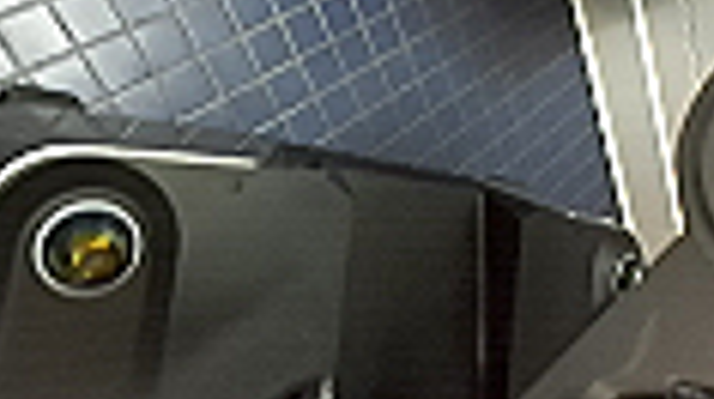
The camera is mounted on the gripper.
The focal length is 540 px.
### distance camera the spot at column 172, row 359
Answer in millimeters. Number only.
335

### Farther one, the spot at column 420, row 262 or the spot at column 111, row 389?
spot at column 420, row 262

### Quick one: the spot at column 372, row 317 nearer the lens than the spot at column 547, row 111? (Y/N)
Y

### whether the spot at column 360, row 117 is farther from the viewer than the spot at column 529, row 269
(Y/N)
Y

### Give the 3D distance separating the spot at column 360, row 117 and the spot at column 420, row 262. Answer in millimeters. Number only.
244

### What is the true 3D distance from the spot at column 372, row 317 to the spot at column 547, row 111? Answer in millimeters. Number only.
530

